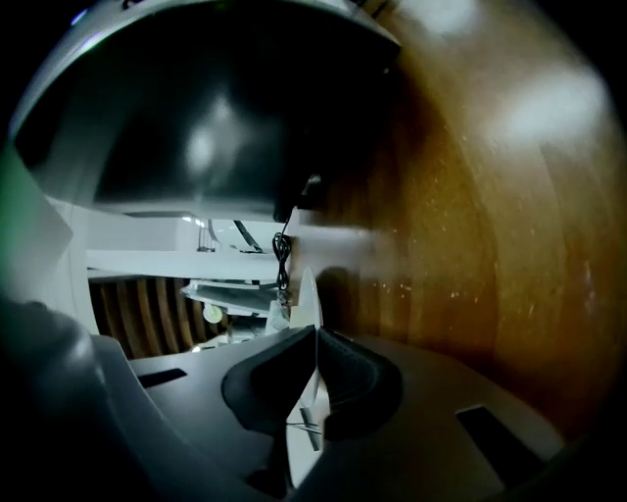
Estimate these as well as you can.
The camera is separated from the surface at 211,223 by 1415mm.
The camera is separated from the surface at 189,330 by 2417mm.
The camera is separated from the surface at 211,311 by 1087mm.
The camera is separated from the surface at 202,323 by 2769mm.
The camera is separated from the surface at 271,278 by 1356mm.
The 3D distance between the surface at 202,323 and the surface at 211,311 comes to 2643mm.
